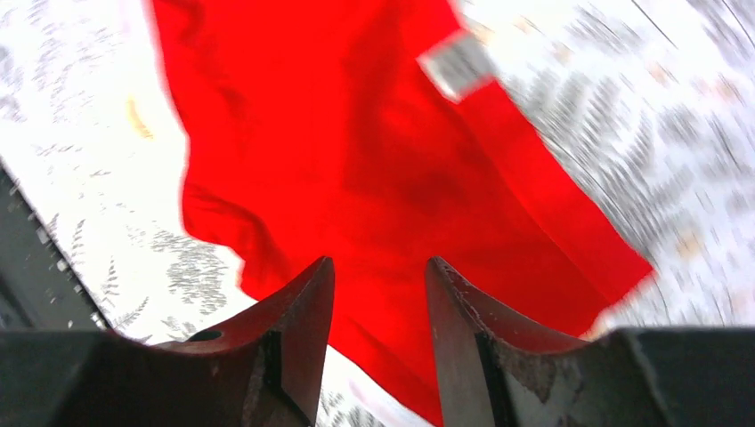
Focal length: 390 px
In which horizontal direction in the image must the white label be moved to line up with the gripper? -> Left.
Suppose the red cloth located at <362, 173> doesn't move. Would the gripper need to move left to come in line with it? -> Yes.
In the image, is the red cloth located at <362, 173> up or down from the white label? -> Down.
